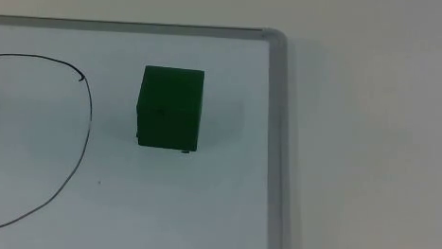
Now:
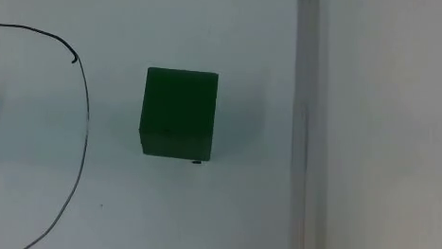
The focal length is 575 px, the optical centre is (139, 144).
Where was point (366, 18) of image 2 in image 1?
[326, 58]
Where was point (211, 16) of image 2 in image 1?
[198, 53]
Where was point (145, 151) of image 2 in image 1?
[140, 143]
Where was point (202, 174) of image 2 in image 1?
[190, 161]
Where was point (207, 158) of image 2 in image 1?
[194, 148]
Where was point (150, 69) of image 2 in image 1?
[147, 67]
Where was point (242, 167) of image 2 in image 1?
[225, 156]
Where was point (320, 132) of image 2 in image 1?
[291, 133]
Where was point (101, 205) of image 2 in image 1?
[99, 183]
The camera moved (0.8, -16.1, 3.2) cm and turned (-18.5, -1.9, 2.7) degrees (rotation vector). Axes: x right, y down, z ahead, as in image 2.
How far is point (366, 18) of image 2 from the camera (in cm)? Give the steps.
Same point in image 1: (326, 58)
Lens distortion: small
Corrected for the turn = (326, 58) rotated by (18.5, 1.9, -2.7) degrees = (361, -162)
Disparity in y = -162 - 18 = -180 px
Pixels from centre = -162 - 144 = -306 px
Depth = (focal length * move down - pixels from centre * move ahead) / disparity = (575 * (-16.1) - (-306) * 3.2) / (-180) = (-9257.5 - (-979.2)) / (-180) = -8278.3 / (-180) = 46.0 cm
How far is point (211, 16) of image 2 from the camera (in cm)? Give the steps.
Same point in image 1: (198, 53)
Lens distortion: small
Corrected for the turn = (198, 53) rotated by (18.5, 1.9, -2.7) degrees = (216, -160)
Disparity in y = -160 - 16 = -176 px
Pixels from centre = -160 - 144 = -304 px
Depth = (focal length * move down - pixels from centre * move ahead) / disparity = (575 * (-16.1) - (-304) * 3.2) / (-176) = (-9257.5 - (-972.8)) / (-176) = -8284.7 / (-176) = 47.1 cm
